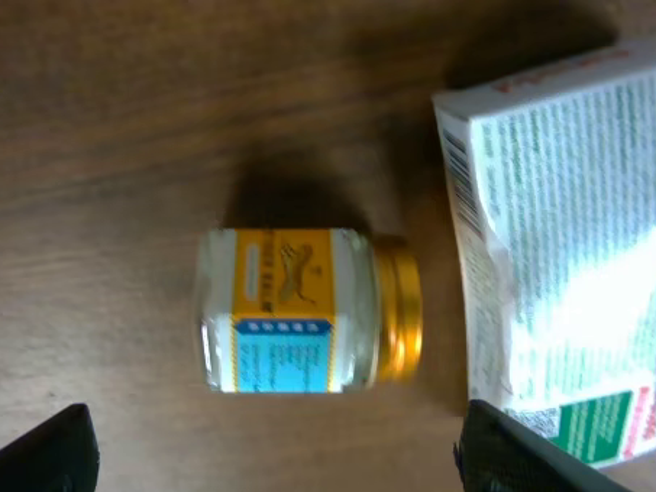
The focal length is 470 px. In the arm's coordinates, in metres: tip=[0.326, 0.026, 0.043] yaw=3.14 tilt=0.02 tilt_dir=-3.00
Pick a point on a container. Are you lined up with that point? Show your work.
Container: pixel (307, 297)
Where the gripper would land: (278, 378)
Offset right in the image ≈ 0.006 m
Offset up in the image ≈ 0.020 m
Image right, in the arm's axes = (cos(yaw), sin(yaw)) = (cos(3.14), sin(3.14)) = (-1.000, 0.002)
Image up, in the arm's axes = (-sin(yaw), cos(yaw)) = (-0.002, -1.000)
Move = offset right × image right + offset up × image up = 0.006 × (-1.000, 0.002) + 0.020 × (-0.002, -1.000) = (-0.006, -0.020) m
Goal = tip + move = (0.326, 0.026) + (-0.006, -0.020) = (0.320, 0.006) m
Length of the move = √((-0.006)² + (-0.020)²) = 0.021 m
Lined up (within 0.02 m)? 0.021 ≥ 0.02, so no
